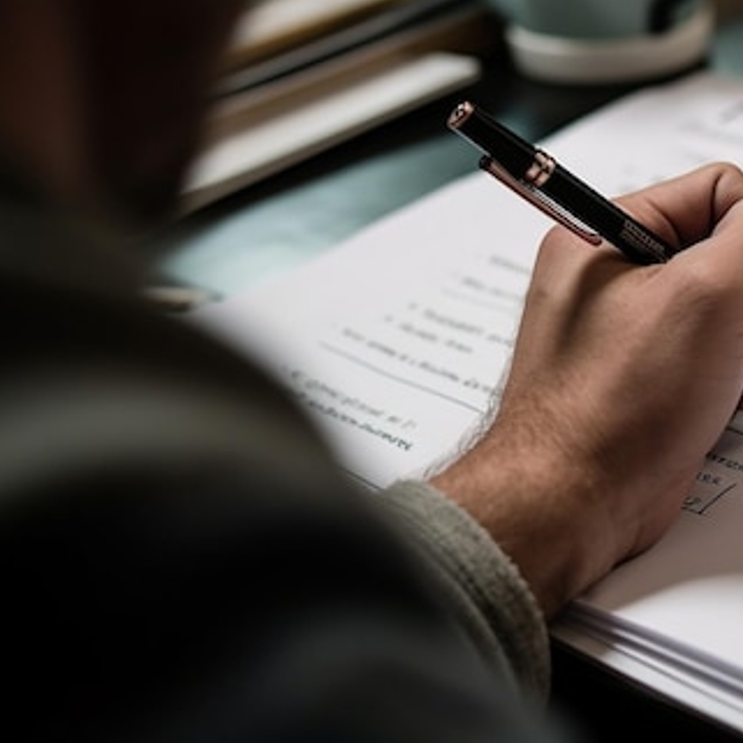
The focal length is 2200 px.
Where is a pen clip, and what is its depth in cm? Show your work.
Position in the image: (540, 200)
Endpoints: (480, 158), (600, 241)
Apparent size = √((600 - 480)² + (241 - 158)²) = 146 px
Actual size ≈ 4.3 cm
Distance = focal length · actual size / apparent size = 2200 · 4.3 / 146 = 64.8 cm
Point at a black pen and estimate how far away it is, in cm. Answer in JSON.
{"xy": [602, 214], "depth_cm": 65.0}
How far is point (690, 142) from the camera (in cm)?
84.4
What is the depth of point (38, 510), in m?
0.389
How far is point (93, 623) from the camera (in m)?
0.392
